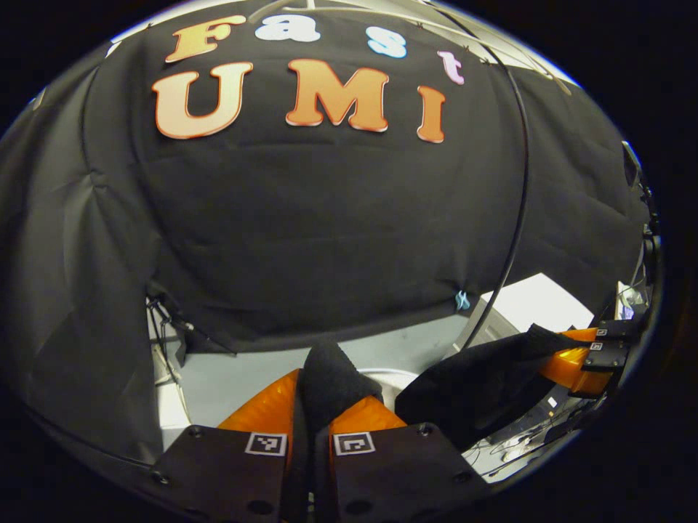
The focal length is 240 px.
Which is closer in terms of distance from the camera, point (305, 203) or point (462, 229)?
point (305, 203)

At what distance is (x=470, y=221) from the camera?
99.0 cm

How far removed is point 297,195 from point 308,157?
14.3cm

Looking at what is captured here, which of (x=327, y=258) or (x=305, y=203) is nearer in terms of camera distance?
(x=305, y=203)

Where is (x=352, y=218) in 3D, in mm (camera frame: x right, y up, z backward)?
(14, 172, -803)

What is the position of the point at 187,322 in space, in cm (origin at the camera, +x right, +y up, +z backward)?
(-66.6, -29.2, -76.8)

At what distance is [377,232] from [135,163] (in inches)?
36.33

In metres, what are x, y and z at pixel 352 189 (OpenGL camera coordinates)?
(0.017, 0.273, -0.743)

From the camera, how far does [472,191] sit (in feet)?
2.946

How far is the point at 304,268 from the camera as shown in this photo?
2.786 feet

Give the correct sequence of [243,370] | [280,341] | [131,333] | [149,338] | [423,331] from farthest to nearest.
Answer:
1. [423,331]
2. [280,341]
3. [243,370]
4. [149,338]
5. [131,333]

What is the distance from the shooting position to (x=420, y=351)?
1.061 metres

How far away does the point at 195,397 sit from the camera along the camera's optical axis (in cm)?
63.8

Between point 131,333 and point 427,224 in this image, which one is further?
point 427,224

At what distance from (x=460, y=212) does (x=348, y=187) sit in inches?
21.52

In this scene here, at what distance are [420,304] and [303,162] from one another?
0.979m

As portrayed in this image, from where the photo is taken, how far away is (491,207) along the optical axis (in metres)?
0.981

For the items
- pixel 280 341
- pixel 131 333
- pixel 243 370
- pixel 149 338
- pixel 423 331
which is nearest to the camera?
pixel 131 333

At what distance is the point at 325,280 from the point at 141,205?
0.774m

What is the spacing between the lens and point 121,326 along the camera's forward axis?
460 millimetres

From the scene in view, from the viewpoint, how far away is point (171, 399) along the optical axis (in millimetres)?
578

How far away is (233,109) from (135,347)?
97.2cm

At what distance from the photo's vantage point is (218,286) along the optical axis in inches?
30.80
